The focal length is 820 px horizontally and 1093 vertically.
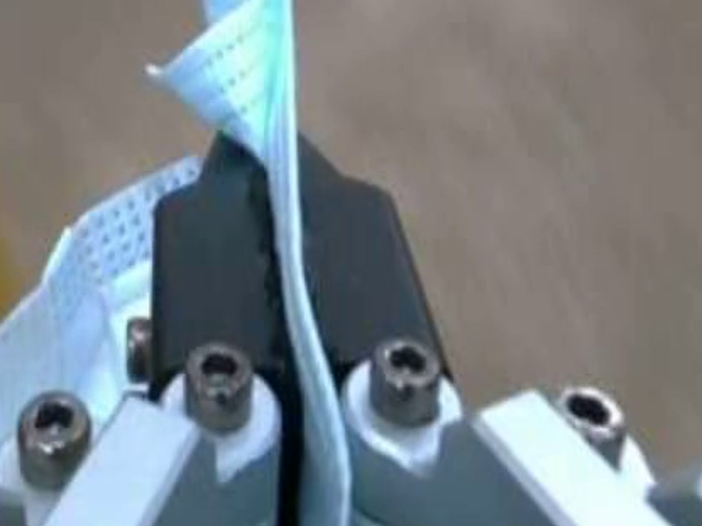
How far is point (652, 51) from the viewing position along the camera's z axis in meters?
0.77

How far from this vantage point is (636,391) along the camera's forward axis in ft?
1.70

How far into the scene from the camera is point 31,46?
0.93 metres

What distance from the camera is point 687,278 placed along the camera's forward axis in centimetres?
57.9

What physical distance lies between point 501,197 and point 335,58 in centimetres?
24.4

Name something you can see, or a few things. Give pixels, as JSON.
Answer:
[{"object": "pleated mask", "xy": [259, 53]}]

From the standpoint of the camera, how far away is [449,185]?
672 millimetres

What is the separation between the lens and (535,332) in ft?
1.83

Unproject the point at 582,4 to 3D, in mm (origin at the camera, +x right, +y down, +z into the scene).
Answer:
(221, -193, 846)

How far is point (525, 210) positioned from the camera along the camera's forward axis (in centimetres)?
64.1

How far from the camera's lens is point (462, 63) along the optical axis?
0.80 m

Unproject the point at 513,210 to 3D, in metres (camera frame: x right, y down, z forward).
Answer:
(0.116, -0.031, 0.642)
